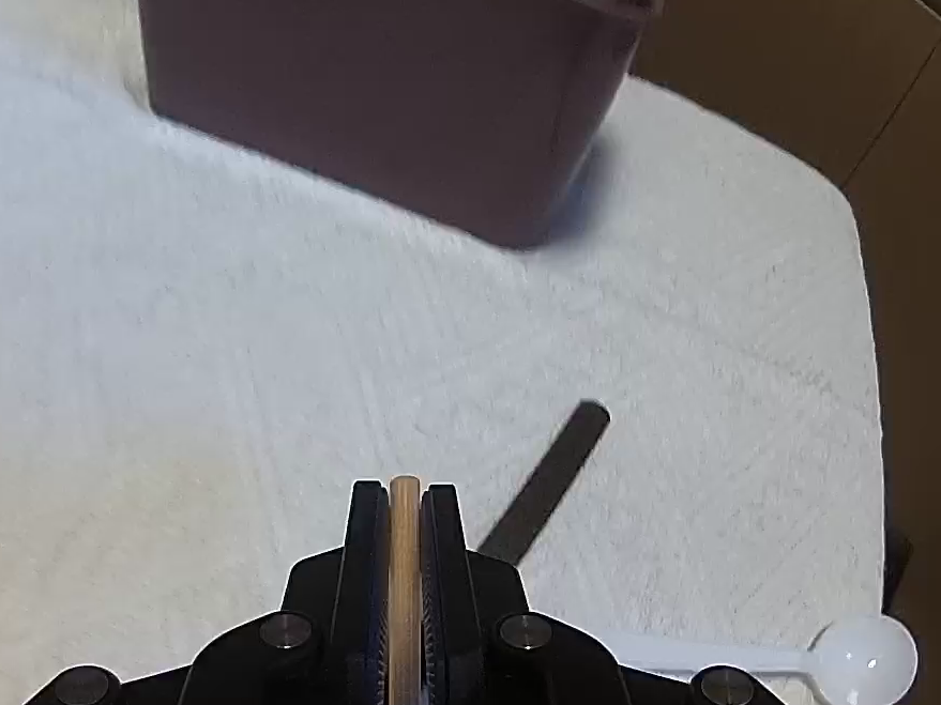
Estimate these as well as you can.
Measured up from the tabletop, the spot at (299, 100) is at 32 millimetres.
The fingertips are 47 millimetres off the tabletop.
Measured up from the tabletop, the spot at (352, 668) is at 84 millimetres.
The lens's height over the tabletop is 171 millimetres.
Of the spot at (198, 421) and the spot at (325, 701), the spot at (198, 421) is lower.
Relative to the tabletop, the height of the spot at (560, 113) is 63 millimetres.
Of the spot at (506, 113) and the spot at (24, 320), the spot at (24, 320) is lower.
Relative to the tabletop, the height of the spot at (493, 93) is 61 millimetres.
